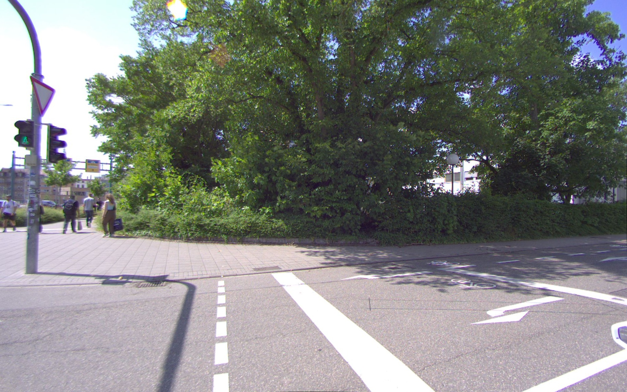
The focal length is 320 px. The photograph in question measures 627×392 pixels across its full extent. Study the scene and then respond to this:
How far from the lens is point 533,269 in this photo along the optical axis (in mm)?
8264

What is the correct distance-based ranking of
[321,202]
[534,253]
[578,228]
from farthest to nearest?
[578,228], [321,202], [534,253]

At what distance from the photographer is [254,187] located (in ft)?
49.0

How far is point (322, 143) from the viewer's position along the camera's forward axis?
1365 centimetres

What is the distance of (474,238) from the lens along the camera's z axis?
48.3ft

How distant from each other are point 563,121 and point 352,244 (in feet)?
50.1

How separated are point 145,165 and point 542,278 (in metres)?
17.1

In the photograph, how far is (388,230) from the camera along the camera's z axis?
12522mm

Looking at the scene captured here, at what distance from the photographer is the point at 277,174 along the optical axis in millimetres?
12277

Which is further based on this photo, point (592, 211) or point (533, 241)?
point (592, 211)

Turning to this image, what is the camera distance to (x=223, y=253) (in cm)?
1014

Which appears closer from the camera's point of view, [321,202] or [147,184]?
[321,202]

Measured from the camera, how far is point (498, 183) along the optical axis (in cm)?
1880

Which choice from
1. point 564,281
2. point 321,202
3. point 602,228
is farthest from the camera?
point 602,228

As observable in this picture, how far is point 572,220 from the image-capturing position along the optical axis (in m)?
18.8

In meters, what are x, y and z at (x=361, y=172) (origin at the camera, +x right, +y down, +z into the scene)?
(1.93, -1.05, 13.72)

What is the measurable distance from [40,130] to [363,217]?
1147 cm

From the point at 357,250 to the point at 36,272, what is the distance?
347 inches

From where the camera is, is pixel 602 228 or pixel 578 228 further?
pixel 602 228

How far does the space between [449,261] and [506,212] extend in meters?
8.12

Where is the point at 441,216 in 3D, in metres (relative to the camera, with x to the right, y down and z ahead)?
(5.37, 0.75, 13.70)

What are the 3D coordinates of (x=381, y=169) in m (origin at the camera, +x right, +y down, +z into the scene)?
(2.53, -1.07, 12.37)

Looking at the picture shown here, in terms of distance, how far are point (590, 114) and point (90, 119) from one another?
102ft
